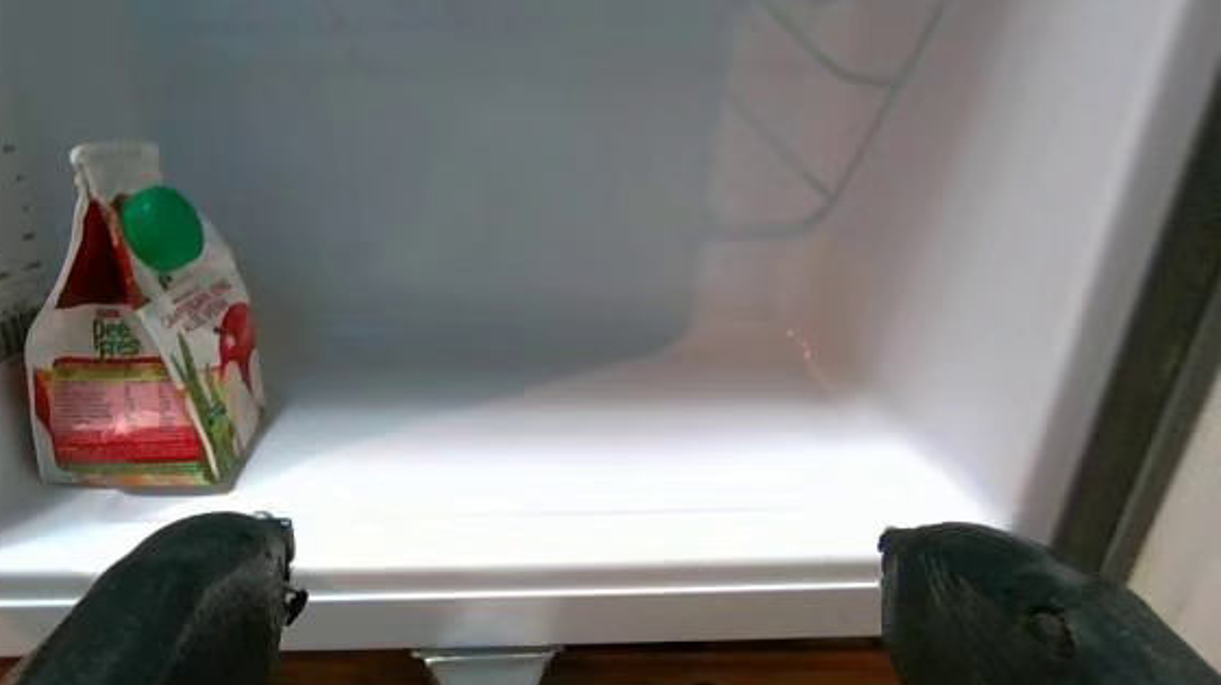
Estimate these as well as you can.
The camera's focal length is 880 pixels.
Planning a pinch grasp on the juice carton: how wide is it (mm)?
roughly 81 mm
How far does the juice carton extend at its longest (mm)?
Around 125 mm, longest side.
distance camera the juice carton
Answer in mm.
It's roughly 309 mm from the lens.
